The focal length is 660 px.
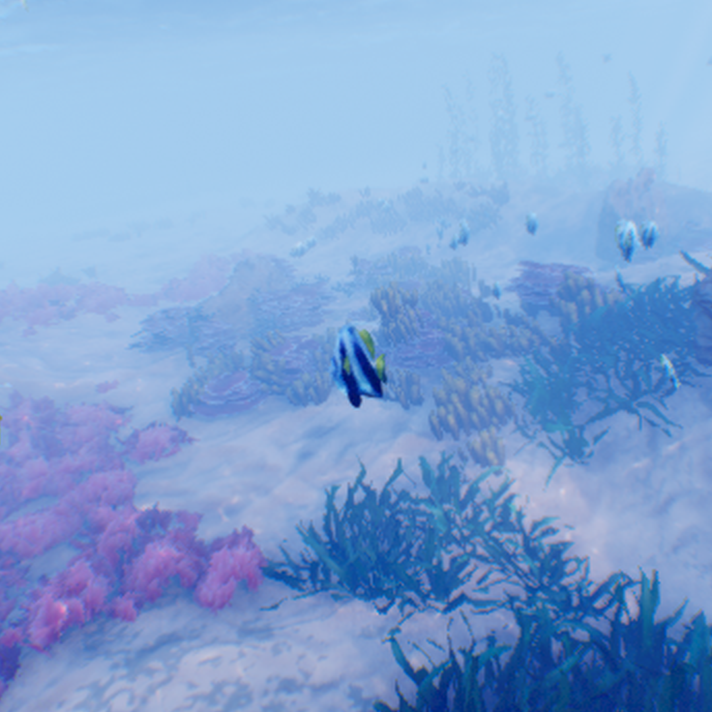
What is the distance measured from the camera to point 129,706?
681 cm

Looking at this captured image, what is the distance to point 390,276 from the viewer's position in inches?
860

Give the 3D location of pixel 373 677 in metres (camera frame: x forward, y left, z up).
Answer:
(7.01, -0.20, -3.35)

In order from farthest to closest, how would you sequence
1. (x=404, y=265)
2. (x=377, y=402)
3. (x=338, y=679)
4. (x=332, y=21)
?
(x=332, y=21), (x=404, y=265), (x=377, y=402), (x=338, y=679)

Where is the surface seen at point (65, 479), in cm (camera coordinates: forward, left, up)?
(1249, 529, -224)

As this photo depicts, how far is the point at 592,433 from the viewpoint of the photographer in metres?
9.86

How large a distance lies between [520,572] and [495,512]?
1.34 metres

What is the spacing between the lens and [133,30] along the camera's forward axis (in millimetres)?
42502

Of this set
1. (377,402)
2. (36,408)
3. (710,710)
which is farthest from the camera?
(36,408)

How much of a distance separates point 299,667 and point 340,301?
15663mm

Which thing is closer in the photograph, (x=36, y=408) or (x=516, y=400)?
(x=516, y=400)

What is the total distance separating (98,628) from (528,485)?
6.23 m

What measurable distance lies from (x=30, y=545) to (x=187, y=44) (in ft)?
166

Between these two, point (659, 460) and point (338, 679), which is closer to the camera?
point (338, 679)

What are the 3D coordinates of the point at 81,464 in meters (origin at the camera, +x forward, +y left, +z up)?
(12.83, 5.13, -2.03)

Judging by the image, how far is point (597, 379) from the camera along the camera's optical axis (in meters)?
11.4

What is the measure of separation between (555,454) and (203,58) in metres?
63.7

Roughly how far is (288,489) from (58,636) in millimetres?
4268

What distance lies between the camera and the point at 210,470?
1247cm

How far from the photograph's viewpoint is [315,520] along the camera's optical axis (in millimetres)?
10465

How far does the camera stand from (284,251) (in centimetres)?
3151

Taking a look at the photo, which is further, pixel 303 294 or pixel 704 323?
pixel 303 294

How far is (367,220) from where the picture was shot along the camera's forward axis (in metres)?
31.3
